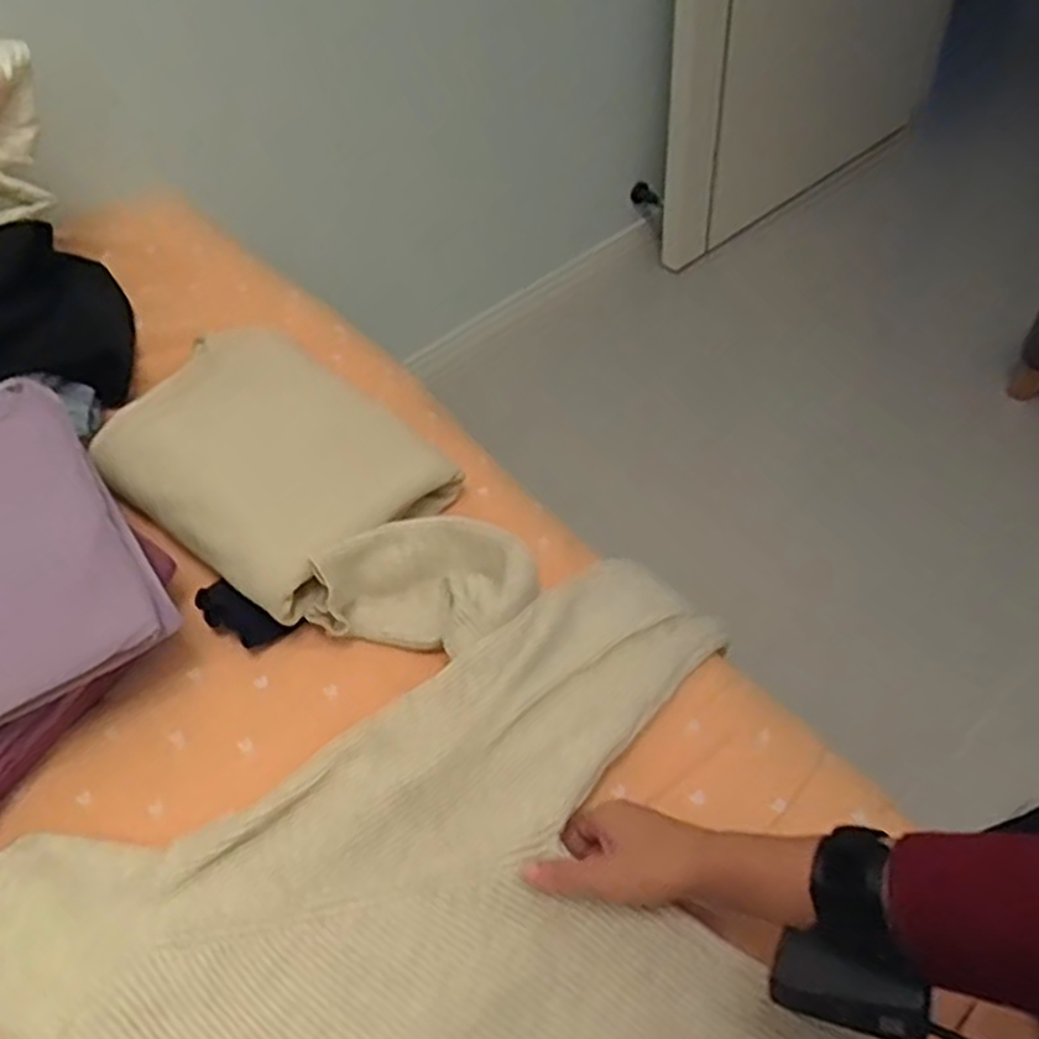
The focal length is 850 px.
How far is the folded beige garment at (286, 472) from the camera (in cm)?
70.9
